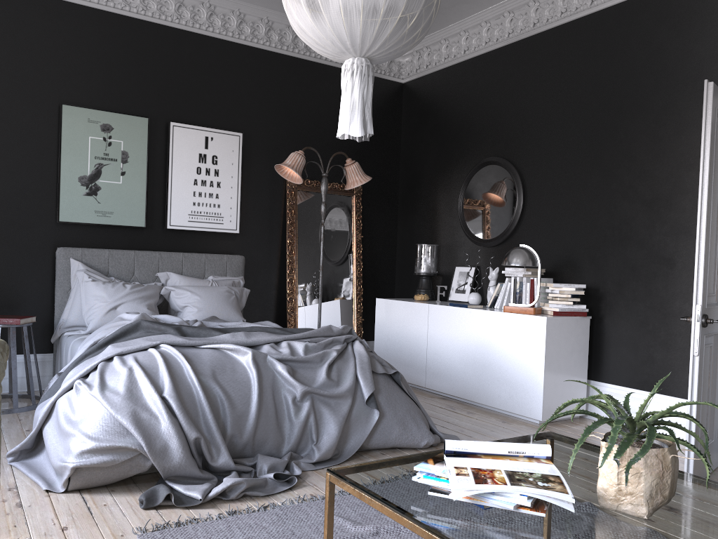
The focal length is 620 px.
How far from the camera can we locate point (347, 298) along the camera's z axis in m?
7.23

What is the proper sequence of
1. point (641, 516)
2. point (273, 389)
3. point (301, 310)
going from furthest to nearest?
point (301, 310) → point (273, 389) → point (641, 516)

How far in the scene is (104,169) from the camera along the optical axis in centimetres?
581

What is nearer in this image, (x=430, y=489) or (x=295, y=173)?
(x=430, y=489)

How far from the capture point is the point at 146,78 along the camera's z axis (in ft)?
19.8

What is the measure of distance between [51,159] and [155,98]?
115 cm

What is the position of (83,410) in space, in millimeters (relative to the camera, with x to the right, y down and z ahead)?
(-1506, 705, 3402)

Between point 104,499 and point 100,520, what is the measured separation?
0.27 metres

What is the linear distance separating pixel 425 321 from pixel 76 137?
12.2ft

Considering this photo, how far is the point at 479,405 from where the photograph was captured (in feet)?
18.6

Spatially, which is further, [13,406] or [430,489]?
[13,406]

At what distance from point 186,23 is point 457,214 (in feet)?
11.2

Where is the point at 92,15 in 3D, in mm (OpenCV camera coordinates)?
(-2466, -2458, 5746)

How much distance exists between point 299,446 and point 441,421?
1587 mm

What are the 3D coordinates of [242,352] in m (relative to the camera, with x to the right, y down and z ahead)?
(-0.73, 0.44, 3.89)

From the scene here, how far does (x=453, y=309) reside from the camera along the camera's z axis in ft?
19.4

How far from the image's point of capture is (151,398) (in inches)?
134

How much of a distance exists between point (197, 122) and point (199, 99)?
9.3 inches

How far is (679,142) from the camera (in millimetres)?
4766

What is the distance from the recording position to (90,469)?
10.5 ft

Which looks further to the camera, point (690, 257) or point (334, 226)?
point (334, 226)

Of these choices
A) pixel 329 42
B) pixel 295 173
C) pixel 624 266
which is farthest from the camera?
pixel 295 173

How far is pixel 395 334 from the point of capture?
21.8 feet
